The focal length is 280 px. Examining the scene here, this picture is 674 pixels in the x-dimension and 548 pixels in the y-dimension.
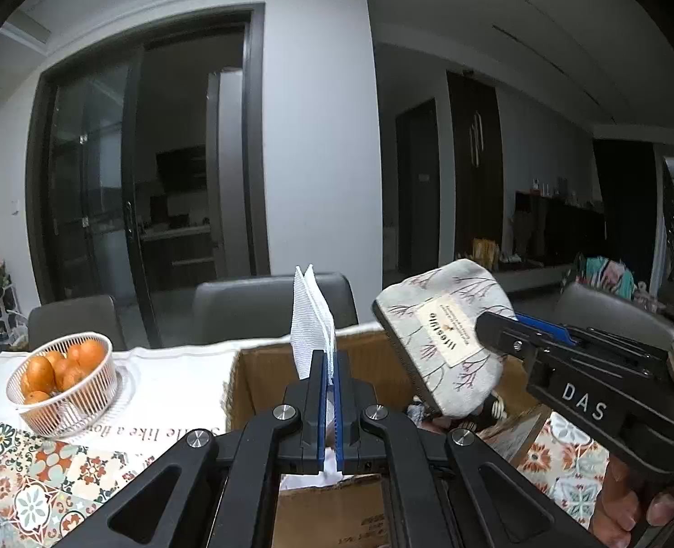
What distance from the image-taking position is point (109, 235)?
116.7cm

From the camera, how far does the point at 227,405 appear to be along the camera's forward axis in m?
0.156

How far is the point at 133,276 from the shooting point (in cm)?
123.9

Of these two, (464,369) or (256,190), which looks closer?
(464,369)

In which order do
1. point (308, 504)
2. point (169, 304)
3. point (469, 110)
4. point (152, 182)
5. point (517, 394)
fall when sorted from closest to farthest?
point (308, 504) < point (517, 394) < point (469, 110) < point (169, 304) < point (152, 182)

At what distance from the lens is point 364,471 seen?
66mm

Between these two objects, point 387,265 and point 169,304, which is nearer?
point 169,304

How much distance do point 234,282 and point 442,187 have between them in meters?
2.507

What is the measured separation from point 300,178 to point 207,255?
214.7cm

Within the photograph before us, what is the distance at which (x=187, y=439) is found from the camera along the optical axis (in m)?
0.062

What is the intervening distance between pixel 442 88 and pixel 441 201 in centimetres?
118.8

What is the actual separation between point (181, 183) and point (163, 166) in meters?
0.356

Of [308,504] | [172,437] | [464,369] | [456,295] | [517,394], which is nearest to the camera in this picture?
[308,504]

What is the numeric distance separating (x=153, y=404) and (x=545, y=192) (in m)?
3.814

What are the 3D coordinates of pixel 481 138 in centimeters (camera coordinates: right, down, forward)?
(138.2, -130.9, 218.7)

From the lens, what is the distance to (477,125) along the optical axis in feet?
7.041

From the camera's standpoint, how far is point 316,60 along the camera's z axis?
1127 mm

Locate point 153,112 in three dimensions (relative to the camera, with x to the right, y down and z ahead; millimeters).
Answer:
(-2231, -2035, 2474)

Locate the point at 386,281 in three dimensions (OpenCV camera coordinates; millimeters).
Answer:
(595, 86, 3345)

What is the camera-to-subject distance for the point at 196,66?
171.4cm

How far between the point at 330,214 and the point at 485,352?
1.265 metres

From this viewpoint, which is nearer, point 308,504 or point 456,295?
point 308,504

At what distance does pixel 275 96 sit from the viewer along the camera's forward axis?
1135 millimetres
